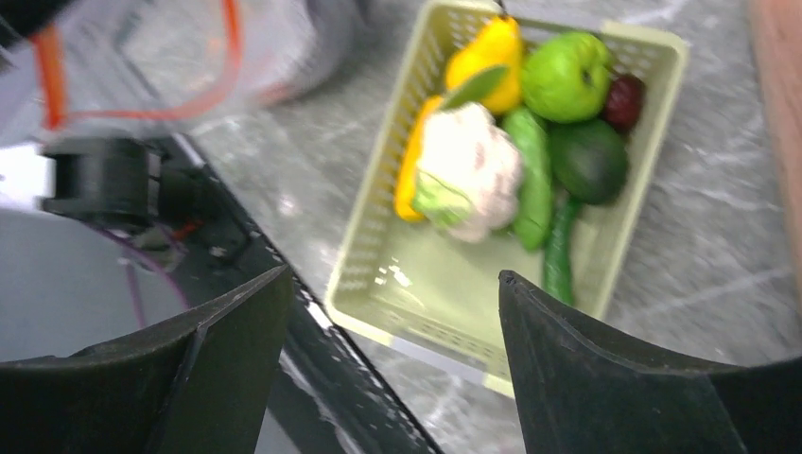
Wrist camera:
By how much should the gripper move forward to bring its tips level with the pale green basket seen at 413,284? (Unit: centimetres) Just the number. 13.9
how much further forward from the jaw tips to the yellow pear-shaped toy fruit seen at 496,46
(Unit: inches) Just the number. 9.6
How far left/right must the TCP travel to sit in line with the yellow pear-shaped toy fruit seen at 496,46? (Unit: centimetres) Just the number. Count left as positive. -7.7
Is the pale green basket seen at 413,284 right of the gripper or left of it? right
